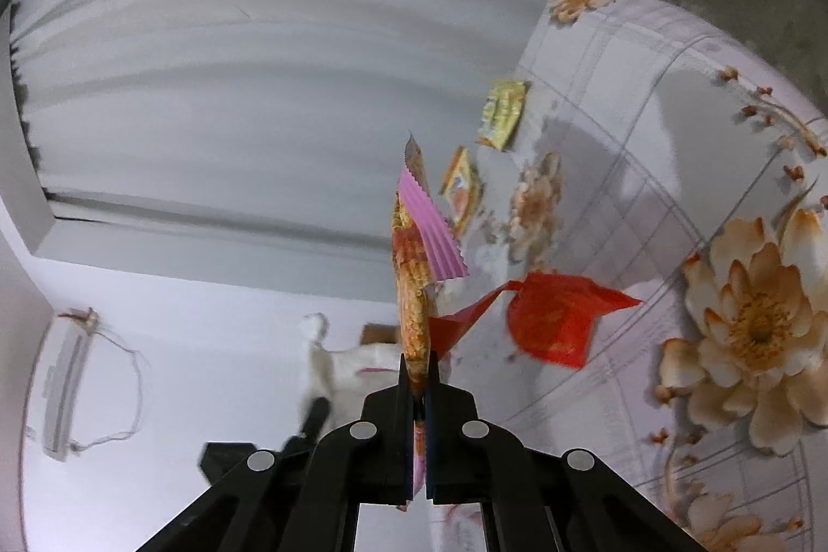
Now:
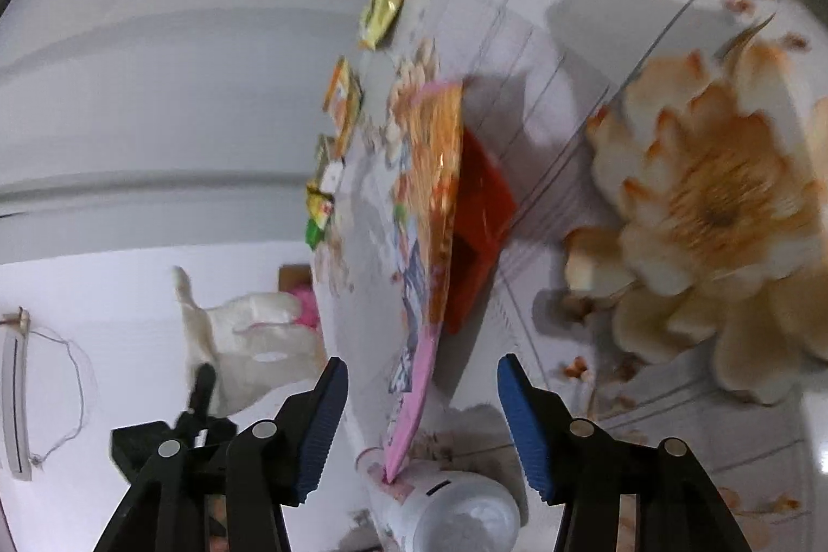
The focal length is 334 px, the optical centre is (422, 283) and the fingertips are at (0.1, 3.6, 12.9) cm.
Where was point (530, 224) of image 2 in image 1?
[637, 332]
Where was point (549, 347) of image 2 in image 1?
[643, 421]
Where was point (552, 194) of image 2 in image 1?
[655, 312]
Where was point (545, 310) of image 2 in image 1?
[642, 394]
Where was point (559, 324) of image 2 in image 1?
[652, 405]
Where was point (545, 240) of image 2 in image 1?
[647, 344]
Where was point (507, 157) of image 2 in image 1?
[623, 277]
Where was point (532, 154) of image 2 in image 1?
[642, 280]
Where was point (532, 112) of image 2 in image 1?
[645, 245]
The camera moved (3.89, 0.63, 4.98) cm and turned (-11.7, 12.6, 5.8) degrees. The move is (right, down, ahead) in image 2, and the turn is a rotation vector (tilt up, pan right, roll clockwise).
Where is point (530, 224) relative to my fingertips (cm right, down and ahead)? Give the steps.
Same point in image 1: (637, 332)
Lens distortion: too large to triangulate
Estimated depth ~ 13.0 cm
Right of the camera ~ 4.4 cm
Down from the camera ~ -2.4 cm
From the fingertips = (right, down, depth) - fingertips = (4.4, -2.4, 13.0) - (0.1, 3.6, 12.9) = (4.3, -6.0, 0.1) cm
If I closed now, would that point be between the fingertips? no
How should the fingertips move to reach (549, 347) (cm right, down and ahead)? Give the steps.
Same point in image 1: (643, 421)
Lens distortion: too large to triangulate
Estimated depth ~ 12.2 cm
Right of the camera ~ 4.9 cm
Down from the camera ~ 2.5 cm
From the fingertips = (right, down, depth) - fingertips = (4.9, 2.5, 12.2) - (0.1, 3.6, 12.9) = (4.8, -1.1, -0.7) cm
If I closed now, would that point be between the fingertips? maybe
